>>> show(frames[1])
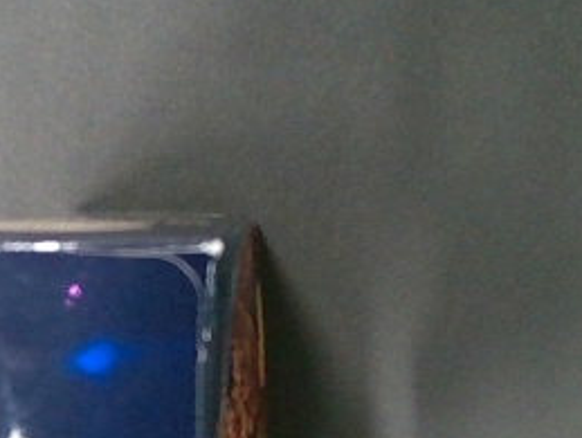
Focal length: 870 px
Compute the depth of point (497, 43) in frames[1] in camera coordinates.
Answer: Looks like 0.193 m.
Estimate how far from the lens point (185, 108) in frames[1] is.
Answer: Close to 0.193 m.
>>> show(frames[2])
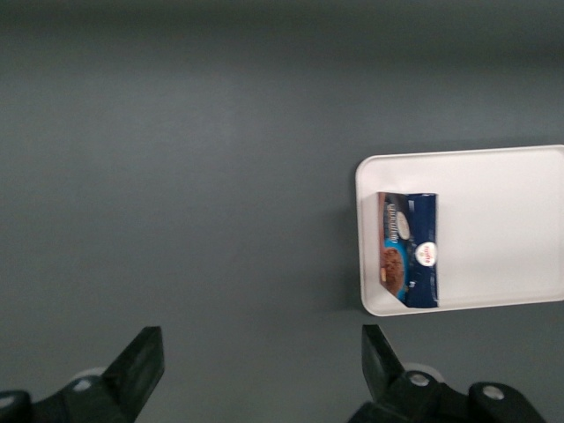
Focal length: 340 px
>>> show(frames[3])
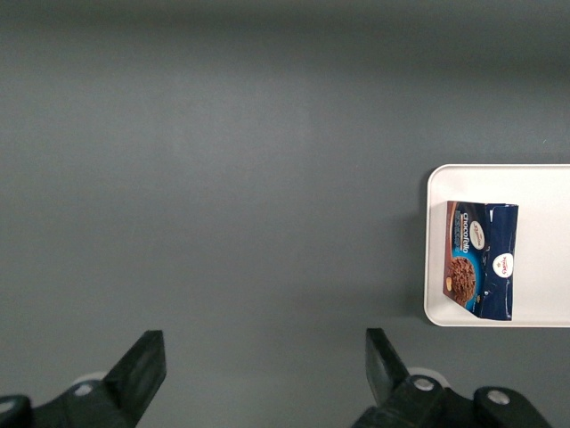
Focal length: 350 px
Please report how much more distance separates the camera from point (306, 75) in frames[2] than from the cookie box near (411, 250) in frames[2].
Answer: Around 0.080 m, I think.
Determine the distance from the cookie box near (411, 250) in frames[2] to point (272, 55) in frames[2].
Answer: Just about 0.310 m.
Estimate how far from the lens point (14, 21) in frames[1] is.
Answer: It's about 0.194 m away.
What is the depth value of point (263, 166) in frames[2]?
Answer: Maybe 0.476 m.
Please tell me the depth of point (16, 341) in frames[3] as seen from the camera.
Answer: Roughly 0.513 m.
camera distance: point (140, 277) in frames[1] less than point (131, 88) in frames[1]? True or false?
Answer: True
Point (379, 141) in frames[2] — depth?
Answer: Somewhere near 0.482 m.
